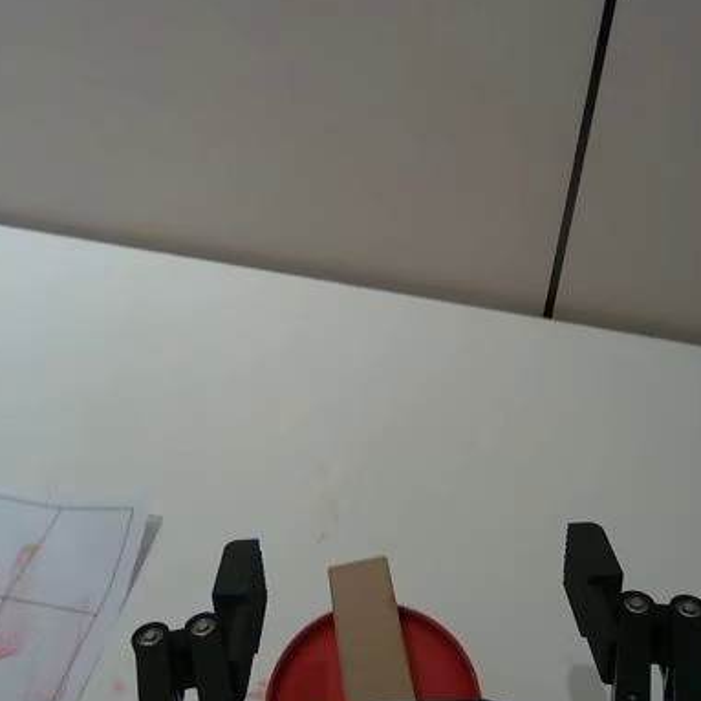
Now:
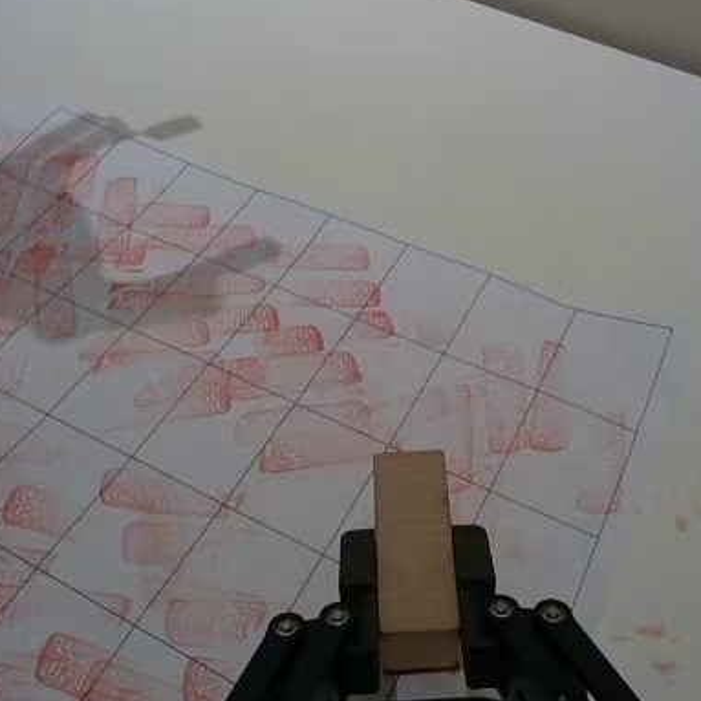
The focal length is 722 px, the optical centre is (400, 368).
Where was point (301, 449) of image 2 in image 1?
out of view
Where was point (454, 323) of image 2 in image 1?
out of view
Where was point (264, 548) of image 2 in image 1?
out of view
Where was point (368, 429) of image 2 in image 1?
out of view
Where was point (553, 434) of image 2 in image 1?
[14, 638]
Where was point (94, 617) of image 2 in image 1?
out of view
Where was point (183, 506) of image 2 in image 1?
out of view
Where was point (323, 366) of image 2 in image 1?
out of view
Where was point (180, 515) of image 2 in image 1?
out of view
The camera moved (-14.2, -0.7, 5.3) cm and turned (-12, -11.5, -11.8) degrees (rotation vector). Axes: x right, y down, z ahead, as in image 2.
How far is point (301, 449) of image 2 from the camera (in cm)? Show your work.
Same point in image 1: out of view, so can't triangulate
Depth ≈ 22.7 cm
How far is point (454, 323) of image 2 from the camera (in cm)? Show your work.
Same point in image 1: out of view, so can't triangulate
Depth ≈ 25.1 cm
